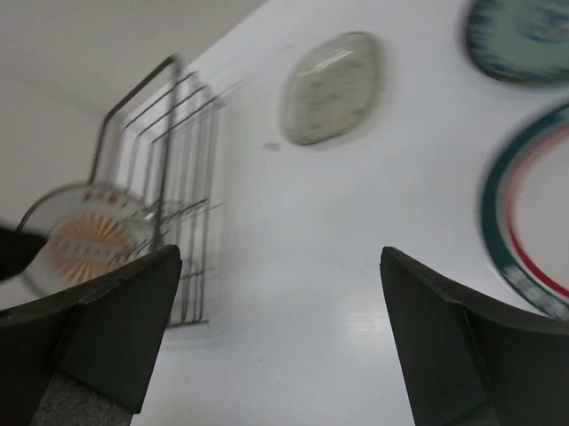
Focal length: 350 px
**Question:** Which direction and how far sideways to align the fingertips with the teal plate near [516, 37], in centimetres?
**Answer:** 19.7cm right

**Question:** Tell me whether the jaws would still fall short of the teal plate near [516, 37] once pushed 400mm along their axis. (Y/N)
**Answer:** N

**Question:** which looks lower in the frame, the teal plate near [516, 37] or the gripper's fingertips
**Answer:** the gripper's fingertips

